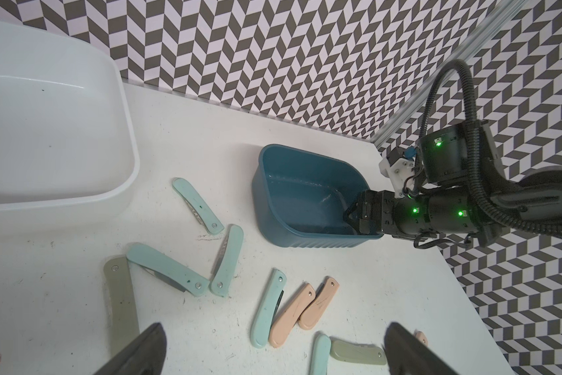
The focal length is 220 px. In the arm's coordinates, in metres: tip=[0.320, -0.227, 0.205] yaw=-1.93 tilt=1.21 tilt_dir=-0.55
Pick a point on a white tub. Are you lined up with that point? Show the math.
White tub: at (35, 162)
Spot straight below the gripper: (182, 369)
Error right in the picture ~ -0.210 m
Error up in the picture ~ 0.175 m
Picture right, in the arm's axes = (cos(yaw), sin(yaw)) = (cos(-1.93), sin(-1.93)) = (-0.352, -0.936)
Picture up, in the arm's axes = (-sin(yaw), cos(yaw)) = (0.936, -0.352)
Move = error right * picture right + error up * picture up = -0.210 * (-0.352, -0.936) + 0.175 * (0.936, -0.352) = (0.238, 0.135) m
Goal = tip + move = (0.320, -0.227) + (0.238, 0.135) = (0.558, -0.092) m
Distance to move = sqrt(0.238**2 + 0.135**2) = 0.274 m
Lined up (within 0.02 m)? 0.274 >= 0.02, so no
